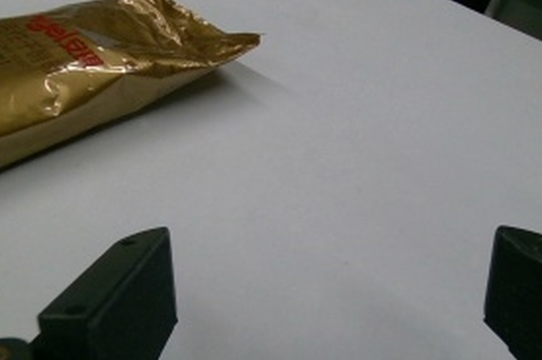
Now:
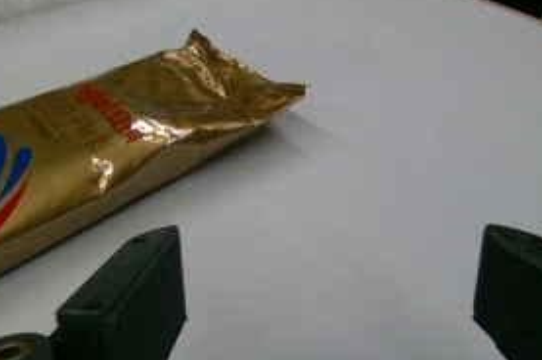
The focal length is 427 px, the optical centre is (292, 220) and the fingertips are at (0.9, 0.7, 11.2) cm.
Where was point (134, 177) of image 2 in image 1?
[91, 102]
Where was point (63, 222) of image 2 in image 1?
[17, 138]
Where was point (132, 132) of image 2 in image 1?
[88, 59]
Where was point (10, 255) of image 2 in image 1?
out of view
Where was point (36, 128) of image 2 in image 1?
out of view
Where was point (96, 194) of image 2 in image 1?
[52, 115]
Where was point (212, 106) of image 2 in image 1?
[167, 49]
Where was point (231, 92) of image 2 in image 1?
[186, 41]
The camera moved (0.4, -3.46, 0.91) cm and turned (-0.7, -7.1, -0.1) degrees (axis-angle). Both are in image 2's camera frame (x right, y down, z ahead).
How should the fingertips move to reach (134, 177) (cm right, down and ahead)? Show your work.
Match in image 1: (91, 102)
Lens distortion: small
With the camera's turn undone = (91, 102) rotated by (0.7, 7.1, 0.1) degrees = (152, 102)
Parallax in y = 102 - 177 = -75 px
Pixels from centre = 102 - 220 = -118 px
Depth = (focal length * move down - pixels from centre * move ahead) / parallax = (427 * (-3.46) - (-118) * 0.91) / (-75) = (-1477.42 - (-107.38)) / (-75) = -1370.04 / (-75) = 18.3 cm
Right of the camera = (x - centre x) * depth / focal length = (134 - 292) * 18.3 / 427 = -6.8 cm
Down from the camera = (y - centre y) * depth / focal length = (177 - 220) * 18.3 / 427 = -1.8 cm
From the fingertips = (right, down, depth) - fingertips = (-6.8, -1.8, 18.3) - (0.9, 0.7, 11.2) = (-7.7, -2.5, 7.1) cm
Between the fingers? no
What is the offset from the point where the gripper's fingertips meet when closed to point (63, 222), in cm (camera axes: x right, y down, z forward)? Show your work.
Match in image 1: (17, 138)
Lens distortion: small
With the camera's turn undone = (17, 138) rotated by (0.7, 7.1, 0.1) degrees = (86, 138)
Parallax in y = 138 - 222 = -84 px
Pixels from centre = 138 - 220 = -82 px
Depth = (focal length * move down - pixels from centre * move ahead) / parallax = (427 * (-3.46) - (-82) * 0.91) / (-84) = (-1477.42 - (-74.62)) / (-84) = -1402.8 / (-84) = 16.7 cm
Right of the camera = (x - centre x) * depth / focal length = (63 - 292) * 16.7 / 427 = -9.0 cm
Down from the camera = (y - centre y) * depth / focal length = (222 - 220) * 16.7 / 427 = 0.1 cm
From the fingertips = (right, down, depth) - fingertips = (-9.0, 0.1, 16.7) - (0.9, 0.7, 11.2) = (-9.9, -0.6, 5.5) cm
Between the fingers? no
